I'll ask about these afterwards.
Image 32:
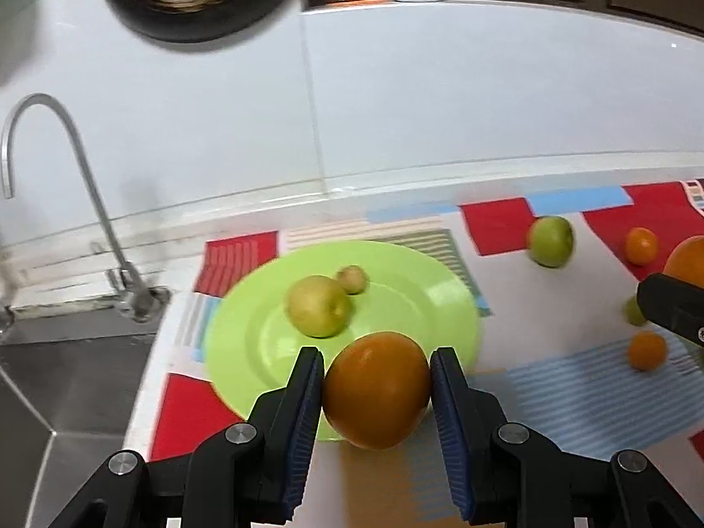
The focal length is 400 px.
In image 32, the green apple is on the right.
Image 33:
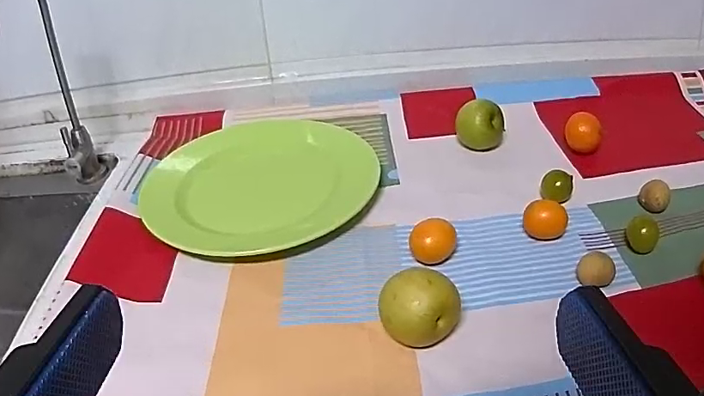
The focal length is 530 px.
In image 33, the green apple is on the right.
